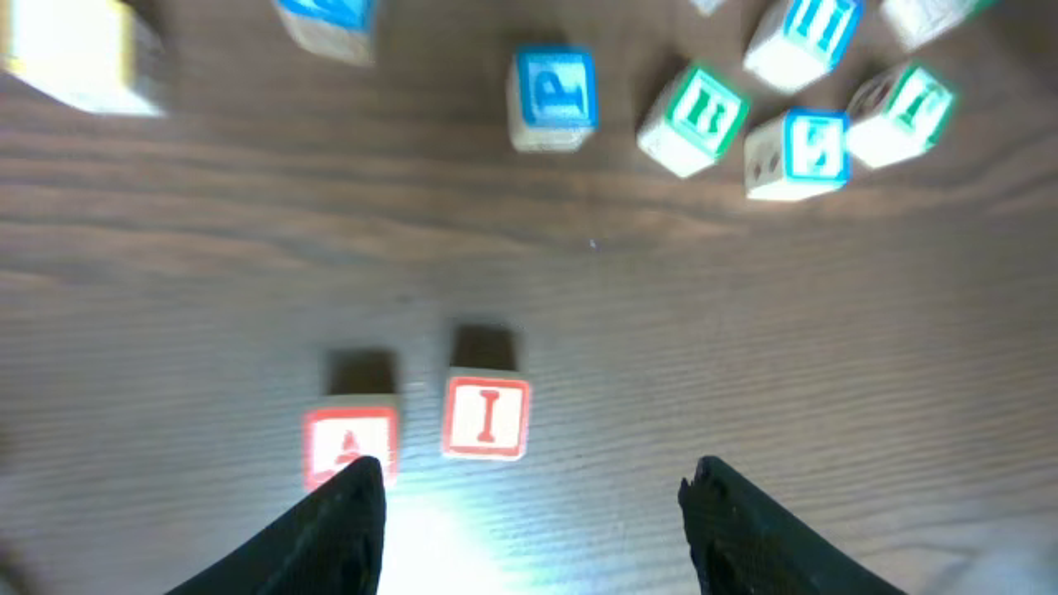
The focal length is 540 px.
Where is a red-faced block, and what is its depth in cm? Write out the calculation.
Pixel: (490, 395)
Opposite edges: (445, 411), (528, 419)
Apparent span = √((528 − 445)² + (419 − 411)²) = 83 px
Physical span ≈ 3.1 cm
Distance = focal length × physical span ÷ apparent span = 540 × 3.1 ÷ 83 = 20.2 cm
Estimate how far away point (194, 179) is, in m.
0.21
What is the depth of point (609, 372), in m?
0.24
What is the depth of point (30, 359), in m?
0.20
